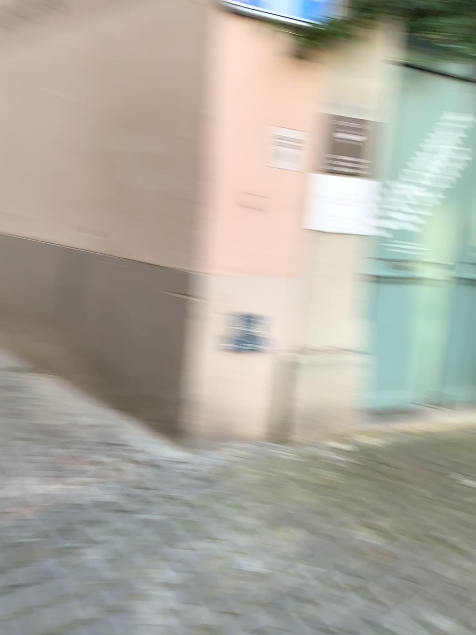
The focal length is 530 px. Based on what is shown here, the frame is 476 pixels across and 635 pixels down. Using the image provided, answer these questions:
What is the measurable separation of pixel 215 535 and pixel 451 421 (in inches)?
71.2

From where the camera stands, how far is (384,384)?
3.04 m

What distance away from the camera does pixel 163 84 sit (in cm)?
237

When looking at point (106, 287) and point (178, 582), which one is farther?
point (106, 287)

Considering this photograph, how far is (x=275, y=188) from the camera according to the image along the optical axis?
2615mm

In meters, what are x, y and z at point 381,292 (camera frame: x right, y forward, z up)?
(0.85, 3.08, 0.10)

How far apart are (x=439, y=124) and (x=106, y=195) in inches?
75.2

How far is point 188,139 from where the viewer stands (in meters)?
2.45

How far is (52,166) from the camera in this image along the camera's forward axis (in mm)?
2883

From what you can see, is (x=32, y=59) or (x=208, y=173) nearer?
(x=208, y=173)

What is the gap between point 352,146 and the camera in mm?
2582

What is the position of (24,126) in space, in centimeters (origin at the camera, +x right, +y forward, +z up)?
(-122, 302, 106)

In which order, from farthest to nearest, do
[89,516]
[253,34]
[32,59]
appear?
[32,59], [253,34], [89,516]

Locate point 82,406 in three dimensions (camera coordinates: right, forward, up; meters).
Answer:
(-0.87, 2.94, -0.54)

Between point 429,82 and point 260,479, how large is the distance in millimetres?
2384

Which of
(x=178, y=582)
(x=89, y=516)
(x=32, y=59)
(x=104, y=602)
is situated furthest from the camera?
(x=32, y=59)

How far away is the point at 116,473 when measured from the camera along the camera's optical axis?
2.40 metres

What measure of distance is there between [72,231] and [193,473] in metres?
1.42

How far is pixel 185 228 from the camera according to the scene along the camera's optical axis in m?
2.56

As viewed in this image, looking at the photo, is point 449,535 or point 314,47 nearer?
point 449,535

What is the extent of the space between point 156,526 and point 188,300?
1068mm

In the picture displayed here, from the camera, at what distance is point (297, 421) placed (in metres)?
2.83

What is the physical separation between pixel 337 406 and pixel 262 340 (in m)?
0.56
